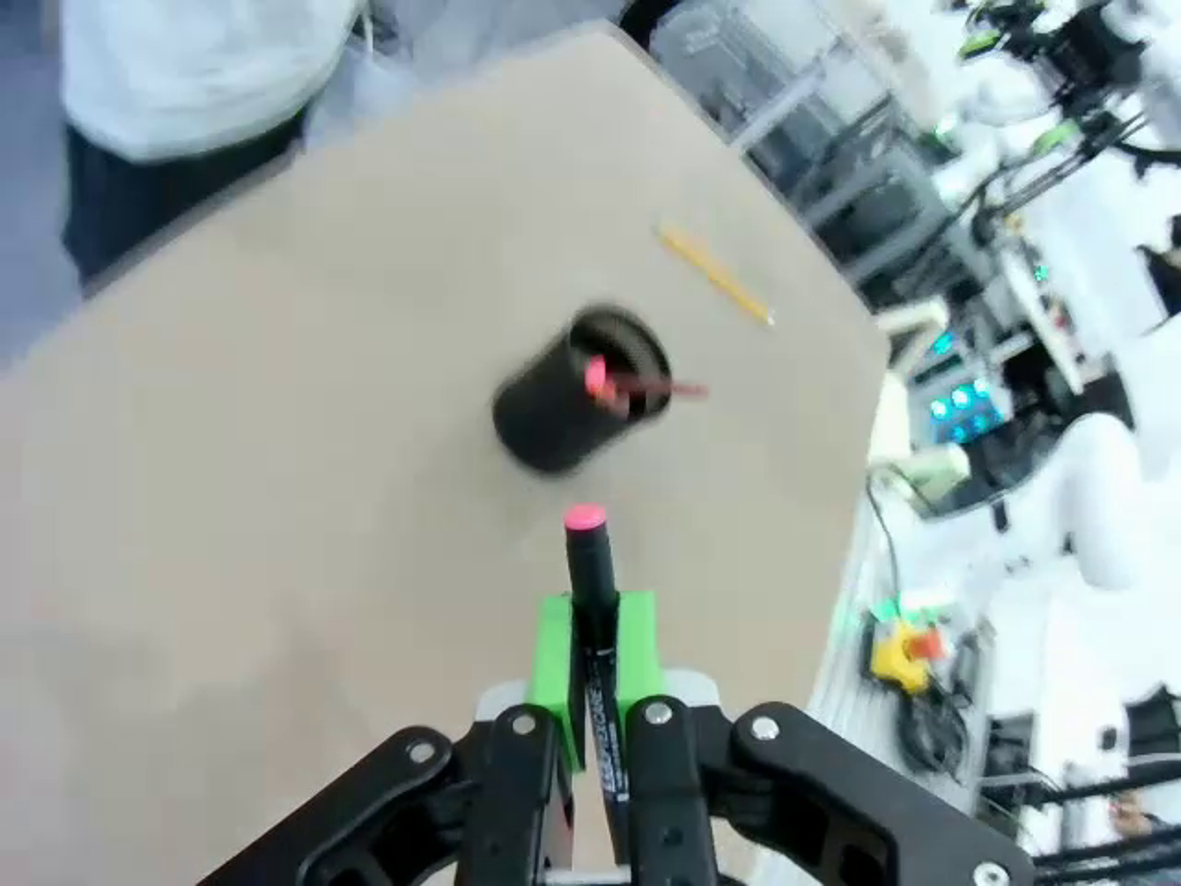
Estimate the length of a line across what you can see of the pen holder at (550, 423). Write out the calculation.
Actual size ≈ 12.7 cm
Opposite edges: (516, 459), (652, 333)
Size in pixels = sqrt((652 - 516)^2 + (459 - 333)^2) = 185 px
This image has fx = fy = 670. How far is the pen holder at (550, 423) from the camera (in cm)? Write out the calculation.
Distance from the camera = focal length * actual size / size in pixels = 670 * 12.7 / 185 = 46.0 cm
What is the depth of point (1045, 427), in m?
3.24
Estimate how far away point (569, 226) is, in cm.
58.5
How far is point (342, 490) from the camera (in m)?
0.39
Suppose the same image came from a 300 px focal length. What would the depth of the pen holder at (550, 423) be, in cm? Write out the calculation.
Distance from the camera = focal length * actual size / size in pixels = 300 * 12.7 / 185 = 20.6 cm
